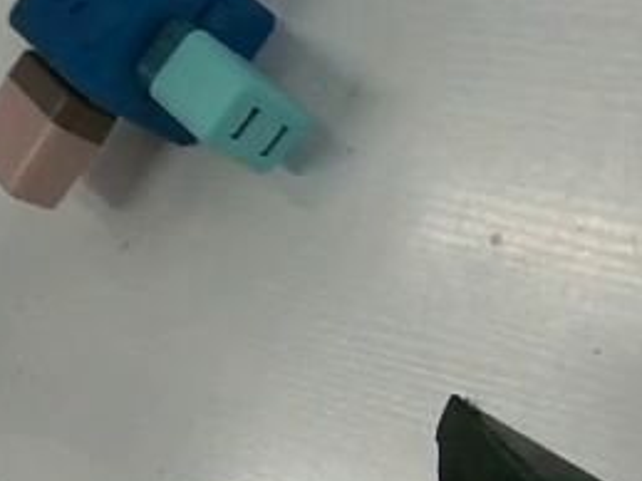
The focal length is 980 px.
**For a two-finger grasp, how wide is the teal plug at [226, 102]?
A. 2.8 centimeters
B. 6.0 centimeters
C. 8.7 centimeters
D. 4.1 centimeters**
A

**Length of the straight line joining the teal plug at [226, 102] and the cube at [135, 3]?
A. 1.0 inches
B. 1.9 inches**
B

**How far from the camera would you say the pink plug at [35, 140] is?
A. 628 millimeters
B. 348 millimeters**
B

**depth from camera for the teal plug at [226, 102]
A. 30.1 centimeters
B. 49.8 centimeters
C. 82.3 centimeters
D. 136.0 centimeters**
A

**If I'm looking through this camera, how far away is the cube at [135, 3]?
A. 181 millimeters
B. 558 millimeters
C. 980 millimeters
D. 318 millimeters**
D

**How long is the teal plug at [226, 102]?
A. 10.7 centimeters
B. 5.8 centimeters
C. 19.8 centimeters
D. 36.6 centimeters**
B

